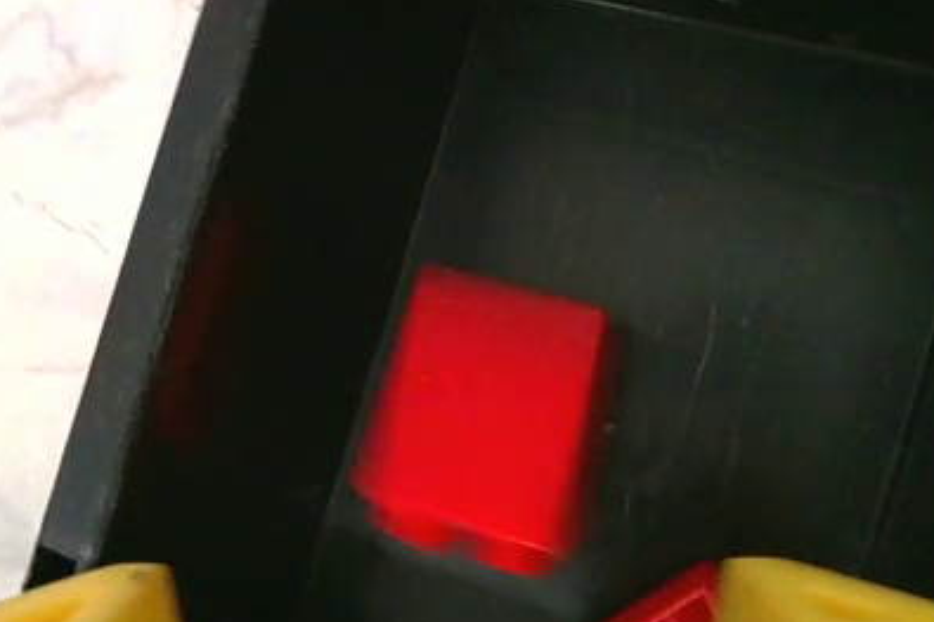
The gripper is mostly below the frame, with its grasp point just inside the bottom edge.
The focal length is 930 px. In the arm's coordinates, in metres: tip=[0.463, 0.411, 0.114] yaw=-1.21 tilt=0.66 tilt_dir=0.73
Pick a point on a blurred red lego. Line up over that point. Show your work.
Blurred red lego: at (483, 412)
Where the gripper would land: (527, 543)
Error right in the picture ≈ -0.007 m
Error up in the picture ≈ 0.020 m
Picture right, in the arm's axes = (cos(yaw), sin(yaw)) = (cos(-1.21), sin(-1.21)) = (0.353, -0.936)
Picture up, in the arm's axes = (-sin(yaw), cos(yaw)) = (0.936, 0.353)
Move = error right · picture right + error up · picture up = -0.007 · (0.353, -0.936) + 0.020 · (0.936, 0.353) = (0.016, 0.014) m
Target = tip + move = (0.463, 0.411) + (0.016, 0.014) = (0.479, 0.425) m
Length of the move = √(0.016² + 0.014²) = 0.021 m
Lined up before moving (within 0.02 m)? 0.021 ≥ 0.02, so no
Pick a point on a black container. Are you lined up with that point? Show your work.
Black container: at (216, 188)
Where the gripper would land: (527, 543)
Error right in the picture ≈ -0.034 m
Error up in the picture ≈ 0.048 m
Picture right, in the arm's axes = (cos(yaw), sin(yaw)) = (cos(-1.21), sin(-1.21)) = (0.353, -0.936)
Picture up, in the arm's axes = (-sin(yaw), cos(yaw)) = (0.936, 0.353)
Move = error right · picture right + error up · picture up = -0.034 · (0.353, -0.936) + 0.048 · (0.936, 0.353) = (0.033, 0.049) m
Target = tip + move = (0.463, 0.411) + (0.033, 0.049) = (0.496, 0.460) m
Length of the move = √(0.033² + 0.049²) = 0.059 m
Lined up (within 0.02 m)? 0.059 ≥ 0.02, so no
